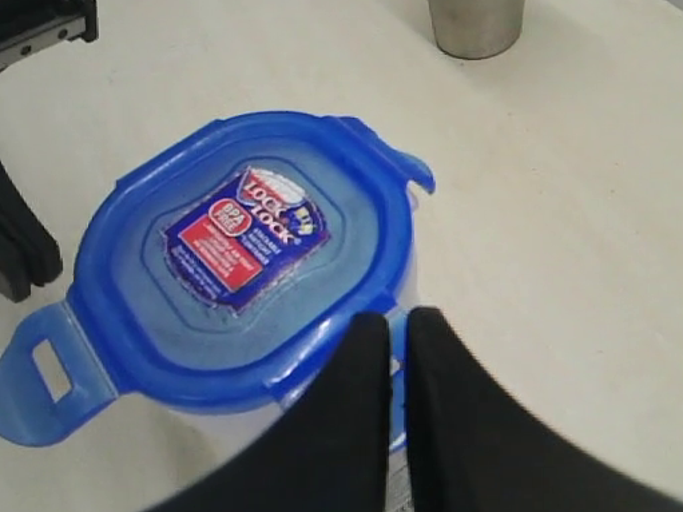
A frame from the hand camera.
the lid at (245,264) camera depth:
161mm
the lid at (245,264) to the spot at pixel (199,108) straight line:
320mm
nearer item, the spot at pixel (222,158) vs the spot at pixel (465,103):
The spot at pixel (222,158)
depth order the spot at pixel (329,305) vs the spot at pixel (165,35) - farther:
The spot at pixel (165,35)
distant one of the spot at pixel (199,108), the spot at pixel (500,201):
The spot at pixel (199,108)
